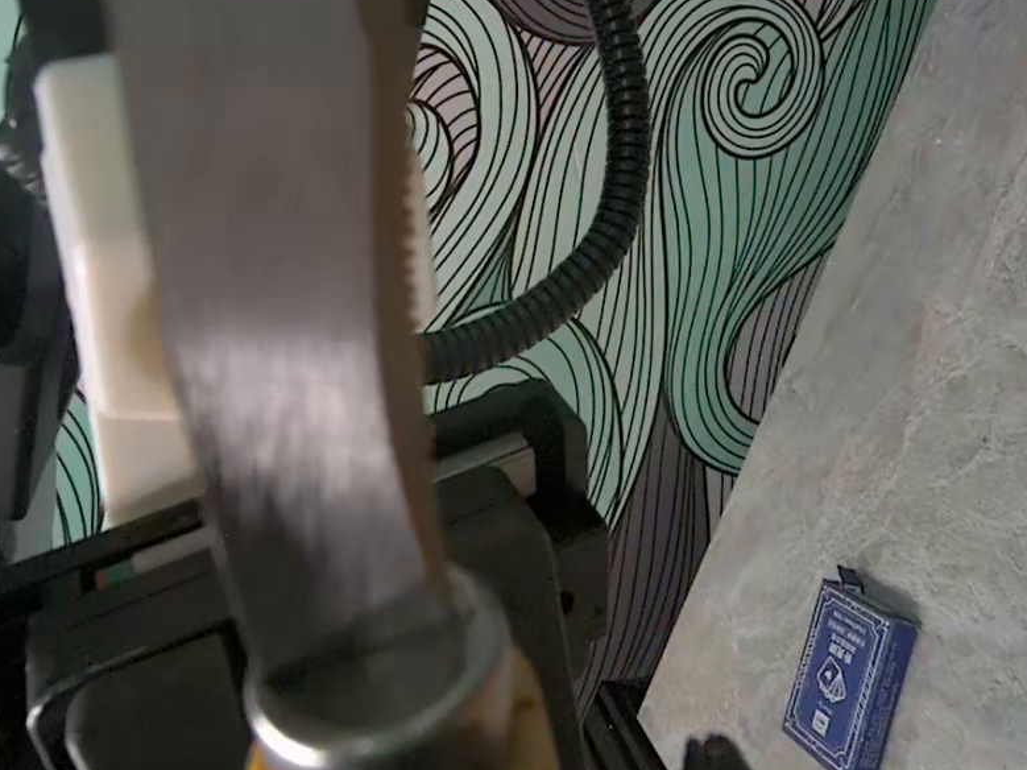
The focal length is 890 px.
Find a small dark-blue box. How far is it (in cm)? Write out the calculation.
Pixel: (861, 641)
Edge pixels: (801, 664), (899, 692)
Size in the image = sqrt((899 - 801)**2 + (692 - 664)**2) = 102 px
Actual size ~ 5.6 cm
Distance from the camera = focal length * actual size / size in the image = 890 * 5.6 / 102 = 48.9 cm
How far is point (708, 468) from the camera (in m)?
0.738
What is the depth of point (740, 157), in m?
0.680
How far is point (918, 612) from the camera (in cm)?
50.8
